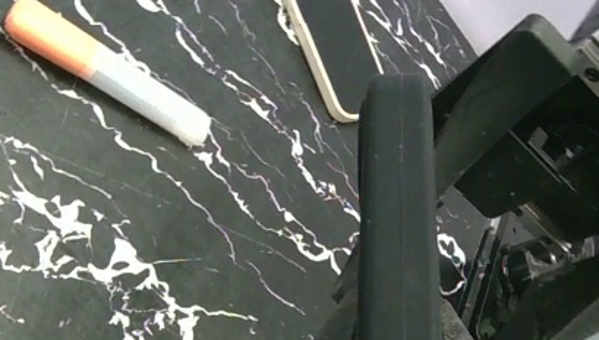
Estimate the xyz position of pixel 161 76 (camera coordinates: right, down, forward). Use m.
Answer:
(-0.082, -0.056, 0.416)

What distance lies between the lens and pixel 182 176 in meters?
0.396

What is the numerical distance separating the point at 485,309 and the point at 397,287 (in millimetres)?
491

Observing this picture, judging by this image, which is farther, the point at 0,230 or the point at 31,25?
the point at 31,25

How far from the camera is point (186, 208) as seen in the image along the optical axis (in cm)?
39.0

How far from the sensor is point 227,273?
39.0 cm

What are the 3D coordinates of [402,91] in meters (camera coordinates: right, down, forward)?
(0.019, -0.014, 0.115)

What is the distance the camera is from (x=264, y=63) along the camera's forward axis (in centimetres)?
48.0

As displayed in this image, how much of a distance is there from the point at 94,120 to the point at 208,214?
82 millimetres

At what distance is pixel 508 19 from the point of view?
72.7cm

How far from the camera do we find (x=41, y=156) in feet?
1.139

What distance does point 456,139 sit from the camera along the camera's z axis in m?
0.213

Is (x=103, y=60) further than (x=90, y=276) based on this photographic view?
Yes

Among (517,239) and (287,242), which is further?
(517,239)

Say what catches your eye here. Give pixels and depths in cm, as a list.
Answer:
- phone case [330, 27]: 53.4 cm

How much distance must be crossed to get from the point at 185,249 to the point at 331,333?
27.8cm

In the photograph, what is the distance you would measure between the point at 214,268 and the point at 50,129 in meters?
0.114

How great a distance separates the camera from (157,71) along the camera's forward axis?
0.415 metres
